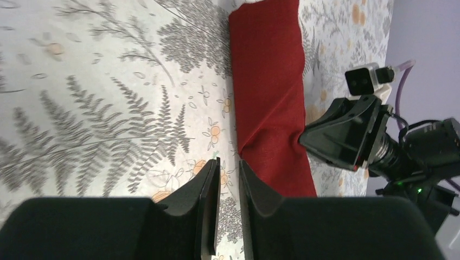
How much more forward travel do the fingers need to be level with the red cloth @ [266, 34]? 6 inches.
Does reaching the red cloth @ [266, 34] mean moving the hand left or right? Right.
